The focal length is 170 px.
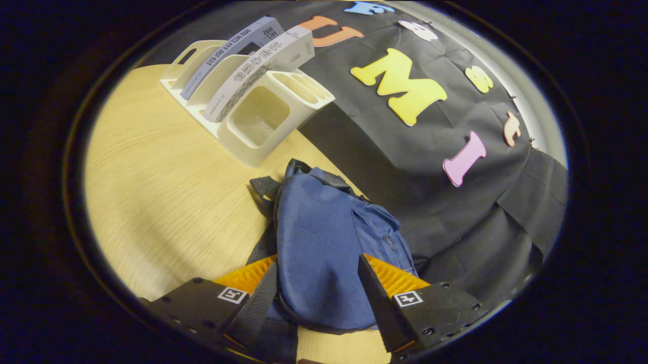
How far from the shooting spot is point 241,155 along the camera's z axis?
0.227 meters

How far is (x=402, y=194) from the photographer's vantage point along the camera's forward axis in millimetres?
661

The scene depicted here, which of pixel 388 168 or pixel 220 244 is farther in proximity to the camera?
pixel 388 168

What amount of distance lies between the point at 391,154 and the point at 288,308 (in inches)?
24.84

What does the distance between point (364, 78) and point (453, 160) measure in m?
0.520

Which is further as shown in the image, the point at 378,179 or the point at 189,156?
the point at 378,179

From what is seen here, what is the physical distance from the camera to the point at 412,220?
70.9 cm

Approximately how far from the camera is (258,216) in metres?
0.193

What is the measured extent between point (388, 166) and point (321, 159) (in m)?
0.263

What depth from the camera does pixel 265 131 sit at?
0.232 m

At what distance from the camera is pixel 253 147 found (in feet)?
0.729

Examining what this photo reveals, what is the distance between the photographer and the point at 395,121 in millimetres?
530

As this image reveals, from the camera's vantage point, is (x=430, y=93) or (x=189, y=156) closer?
(x=189, y=156)

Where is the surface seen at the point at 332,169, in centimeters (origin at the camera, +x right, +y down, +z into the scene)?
(4.5, -11.4, 59.0)

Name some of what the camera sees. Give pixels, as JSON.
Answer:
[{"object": "tabletop", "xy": [167, 191]}, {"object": "navy schoolbag", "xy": [324, 253]}]

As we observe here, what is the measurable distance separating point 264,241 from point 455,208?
0.856 m

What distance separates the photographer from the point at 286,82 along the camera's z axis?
22.6 cm

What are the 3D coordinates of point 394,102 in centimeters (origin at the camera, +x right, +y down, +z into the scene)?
(28.6, -41.9, 50.2)
